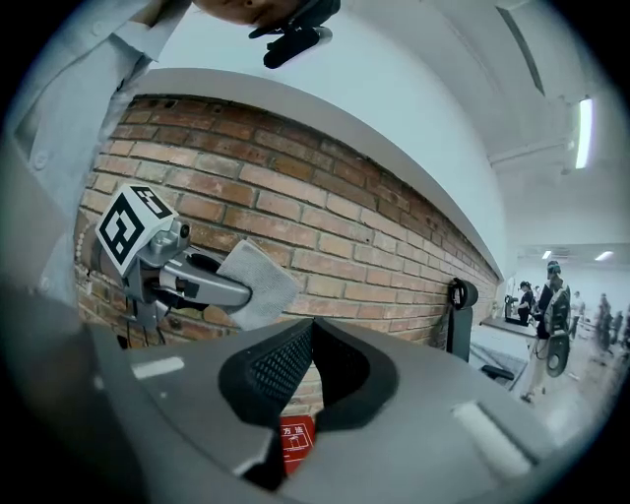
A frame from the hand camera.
pixel (402,246) vs pixel (238,210) farther: pixel (402,246)
front-most of pixel (260,123), pixel (186,219): pixel (186,219)
pixel (249,116) distance from viewpoint (m): 0.322
pixel (330,254) range from camera (m): 0.416
